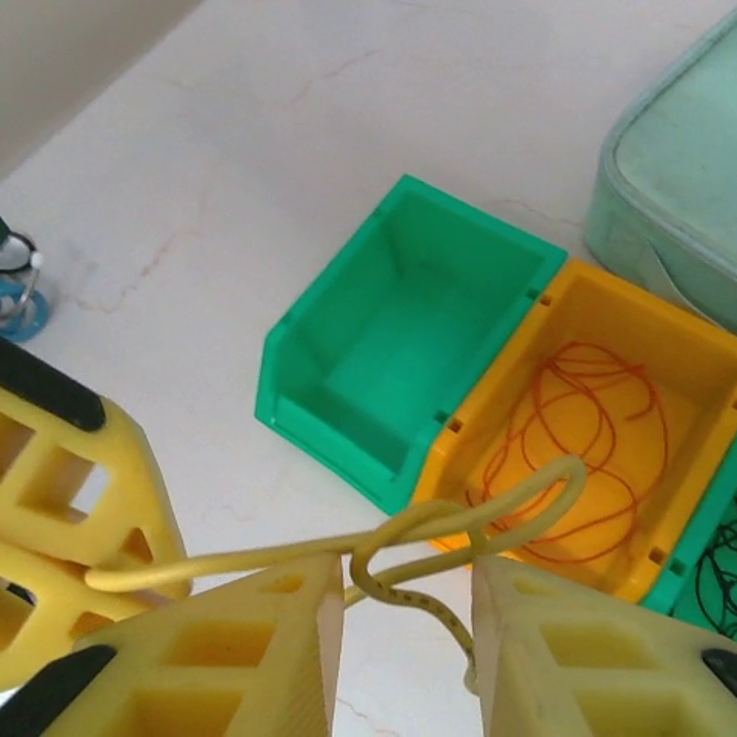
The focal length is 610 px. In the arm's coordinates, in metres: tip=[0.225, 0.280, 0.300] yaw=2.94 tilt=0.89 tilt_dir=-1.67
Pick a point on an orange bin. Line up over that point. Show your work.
Orange bin: pixel (610, 376)
Where the gripper would land: (467, 620)
Offset right in the image ≈ 0.098 m
Offset up in the image ≈ 0.147 m
Image right, in the arm's axes = (cos(yaw), sin(yaw)) = (cos(2.94), sin(2.94)) = (-0.980, 0.200)
Image up, in the arm's axes = (-sin(yaw), cos(yaw)) = (-0.200, -0.980)
Move = offset right · image right + offset up · image up = 0.098 · (-0.980, 0.200) + 0.147 · (-0.200, -0.980) = (-0.125, -0.124) m
Goal = tip + move = (0.225, 0.280) + (-0.125, -0.124) = (0.100, 0.156) m
Length of the move = √((-0.125)² + (-0.124)²) = 0.176 m
Lined up to begin with (within 0.02 m)? 0.176 ≥ 0.02, so no
